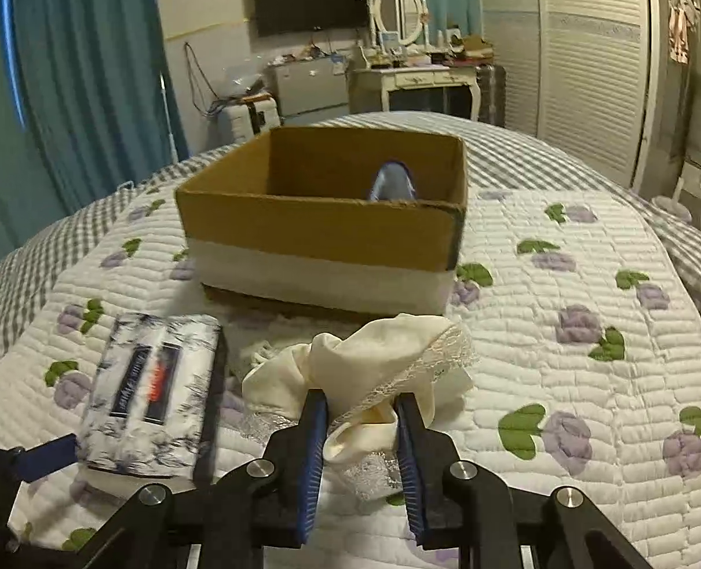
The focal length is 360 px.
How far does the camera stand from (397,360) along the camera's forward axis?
108mm

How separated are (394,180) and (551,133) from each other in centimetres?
251.2

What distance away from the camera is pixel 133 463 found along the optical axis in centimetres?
14.7

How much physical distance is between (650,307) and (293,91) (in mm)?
1876

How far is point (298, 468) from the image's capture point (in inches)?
2.89

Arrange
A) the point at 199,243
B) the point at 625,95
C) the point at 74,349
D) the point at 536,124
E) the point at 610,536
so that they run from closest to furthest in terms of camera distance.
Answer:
1. the point at 610,536
2. the point at 199,243
3. the point at 74,349
4. the point at 625,95
5. the point at 536,124

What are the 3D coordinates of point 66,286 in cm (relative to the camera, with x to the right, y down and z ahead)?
(-36.7, -0.5, 35.6)

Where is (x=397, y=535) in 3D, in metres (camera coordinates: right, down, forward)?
(0.022, 0.123, 0.144)

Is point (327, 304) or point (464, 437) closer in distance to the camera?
point (464, 437)

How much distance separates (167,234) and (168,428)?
12.47 inches

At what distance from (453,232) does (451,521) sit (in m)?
0.185

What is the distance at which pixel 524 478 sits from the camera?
161 millimetres

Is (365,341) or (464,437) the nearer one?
(365,341)

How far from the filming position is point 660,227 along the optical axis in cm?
32.7

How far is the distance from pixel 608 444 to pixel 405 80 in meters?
2.163

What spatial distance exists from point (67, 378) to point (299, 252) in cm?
27.8

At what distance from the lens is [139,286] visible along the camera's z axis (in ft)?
1.155

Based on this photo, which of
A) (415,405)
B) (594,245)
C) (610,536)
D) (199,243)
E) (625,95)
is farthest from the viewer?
(625,95)

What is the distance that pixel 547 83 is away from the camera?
191.3cm

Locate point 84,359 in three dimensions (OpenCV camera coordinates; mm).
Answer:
(-273, 71, 287)

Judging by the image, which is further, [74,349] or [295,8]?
[295,8]

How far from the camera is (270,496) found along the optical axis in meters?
0.065

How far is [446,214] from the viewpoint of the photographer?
8.33 inches
